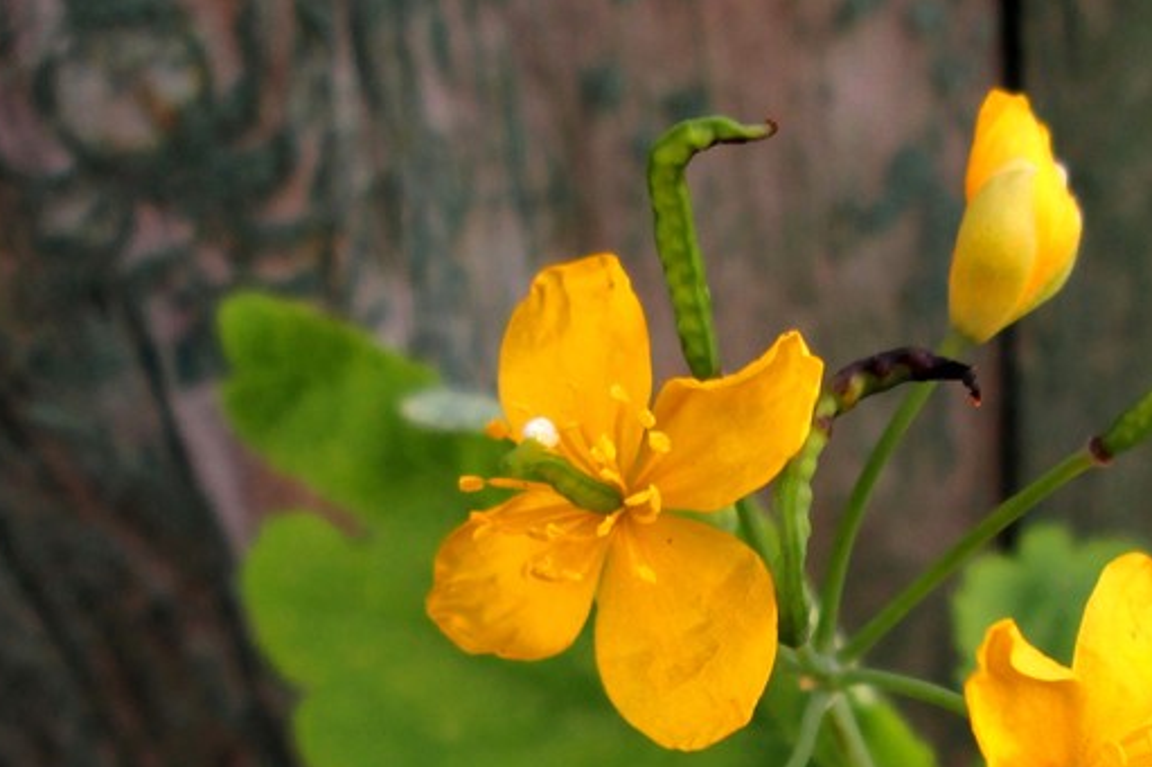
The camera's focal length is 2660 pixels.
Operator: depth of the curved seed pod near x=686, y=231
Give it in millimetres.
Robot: 109mm.
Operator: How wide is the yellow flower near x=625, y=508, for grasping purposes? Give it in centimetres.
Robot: 2.1cm.
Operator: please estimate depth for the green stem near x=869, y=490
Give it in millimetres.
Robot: 118mm.
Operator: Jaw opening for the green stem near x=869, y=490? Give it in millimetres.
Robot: 1mm.
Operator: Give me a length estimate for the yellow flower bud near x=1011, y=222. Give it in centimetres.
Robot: 1.1cm.
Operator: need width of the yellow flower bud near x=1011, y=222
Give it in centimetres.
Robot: 0.5cm.
